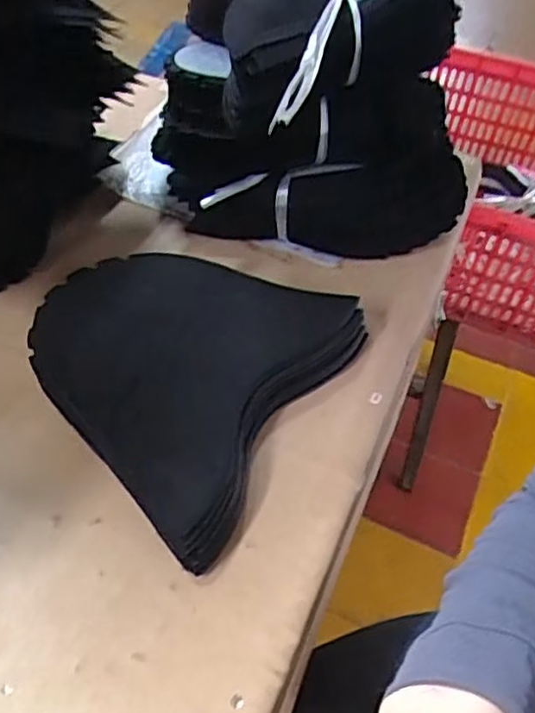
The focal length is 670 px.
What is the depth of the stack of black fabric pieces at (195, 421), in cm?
54.3
